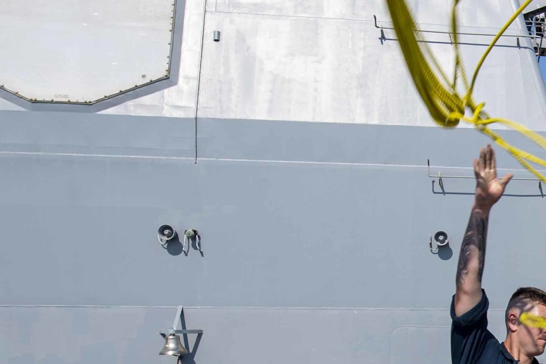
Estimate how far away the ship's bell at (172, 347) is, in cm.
880.5
